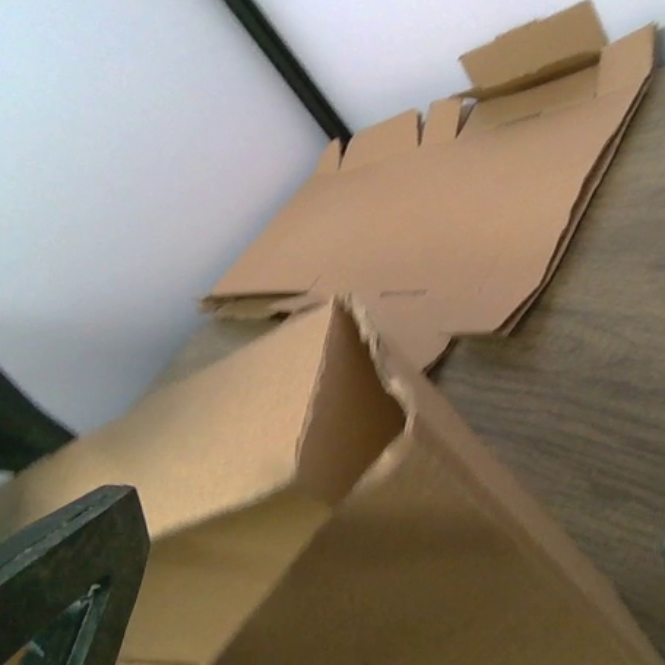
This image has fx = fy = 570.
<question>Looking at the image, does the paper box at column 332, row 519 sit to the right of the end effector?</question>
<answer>No.</answer>
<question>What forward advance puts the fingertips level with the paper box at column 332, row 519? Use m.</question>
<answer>0.012 m.</answer>
